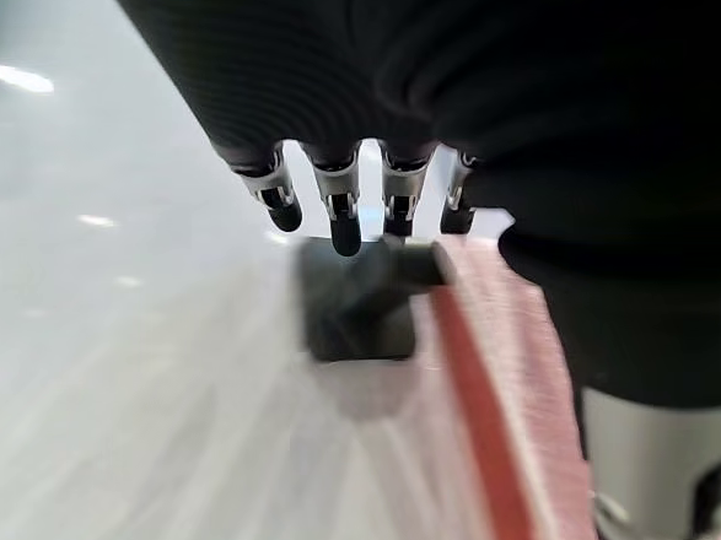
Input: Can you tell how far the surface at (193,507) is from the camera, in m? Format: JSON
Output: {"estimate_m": 0.169}
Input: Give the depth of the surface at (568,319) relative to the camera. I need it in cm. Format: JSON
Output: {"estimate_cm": 5.8}
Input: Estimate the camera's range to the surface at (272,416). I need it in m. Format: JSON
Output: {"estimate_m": 0.192}
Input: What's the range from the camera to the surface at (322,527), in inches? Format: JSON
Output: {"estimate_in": 7.2}
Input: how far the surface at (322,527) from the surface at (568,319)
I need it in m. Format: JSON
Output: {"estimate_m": 0.180}
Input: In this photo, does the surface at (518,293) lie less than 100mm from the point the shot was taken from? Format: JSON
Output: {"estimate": false}
